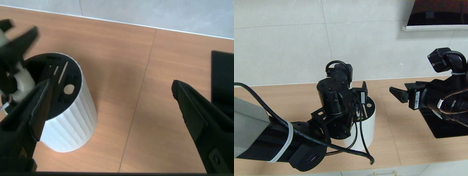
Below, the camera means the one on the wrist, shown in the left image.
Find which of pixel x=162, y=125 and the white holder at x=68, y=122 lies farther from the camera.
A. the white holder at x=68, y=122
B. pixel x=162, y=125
B.
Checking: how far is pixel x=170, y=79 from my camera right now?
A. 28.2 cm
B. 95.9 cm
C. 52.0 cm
C.
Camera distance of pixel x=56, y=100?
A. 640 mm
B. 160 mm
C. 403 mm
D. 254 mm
D.
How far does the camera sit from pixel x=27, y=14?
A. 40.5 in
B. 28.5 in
B.
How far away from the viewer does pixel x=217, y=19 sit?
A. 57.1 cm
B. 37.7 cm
A.
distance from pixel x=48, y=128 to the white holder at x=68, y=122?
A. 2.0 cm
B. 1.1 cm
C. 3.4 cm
C.
